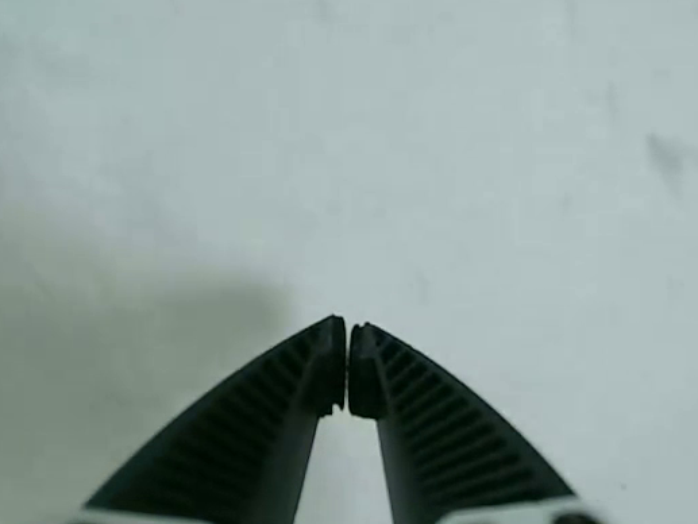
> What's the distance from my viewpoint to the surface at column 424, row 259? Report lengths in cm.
15.1 centimetres from the camera.
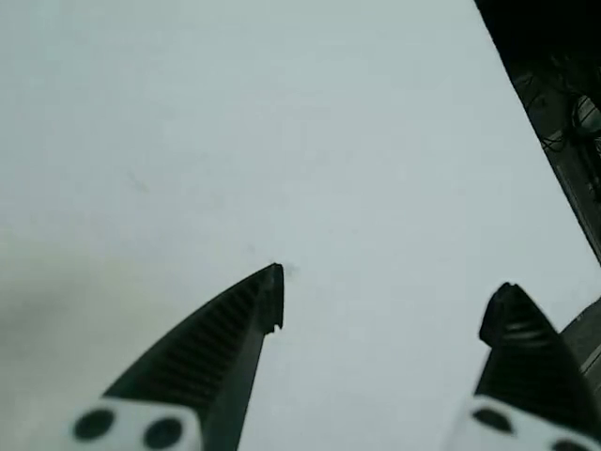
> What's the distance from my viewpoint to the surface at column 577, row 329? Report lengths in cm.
32.6 centimetres from the camera.
